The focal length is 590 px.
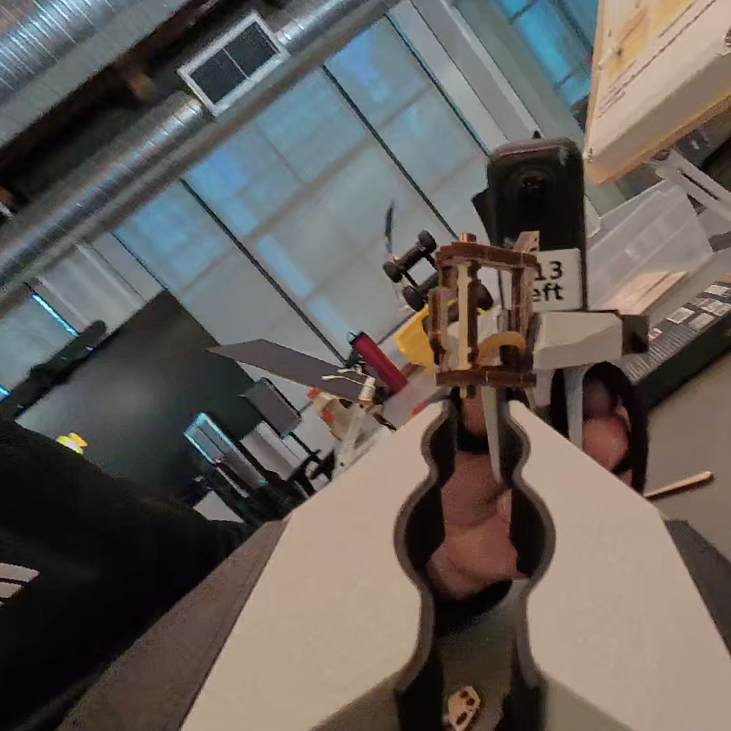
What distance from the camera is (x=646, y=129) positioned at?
0.426 m

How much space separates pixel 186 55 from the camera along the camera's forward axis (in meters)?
4.923

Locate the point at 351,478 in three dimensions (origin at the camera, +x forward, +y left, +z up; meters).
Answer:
(0.105, 0.001, -0.021)

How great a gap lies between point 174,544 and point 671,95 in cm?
44.7

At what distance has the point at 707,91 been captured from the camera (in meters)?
0.359

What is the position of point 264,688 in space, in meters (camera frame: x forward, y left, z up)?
(0.066, 0.011, -0.038)

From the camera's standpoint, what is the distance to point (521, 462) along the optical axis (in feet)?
0.343

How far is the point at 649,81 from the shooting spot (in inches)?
17.53

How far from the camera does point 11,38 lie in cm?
329.3

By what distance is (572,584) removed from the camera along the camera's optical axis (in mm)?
75

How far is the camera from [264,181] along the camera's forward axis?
5565mm

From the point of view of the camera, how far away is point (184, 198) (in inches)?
217.21

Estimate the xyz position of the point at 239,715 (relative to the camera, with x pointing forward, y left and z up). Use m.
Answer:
(0.064, 0.013, -0.039)
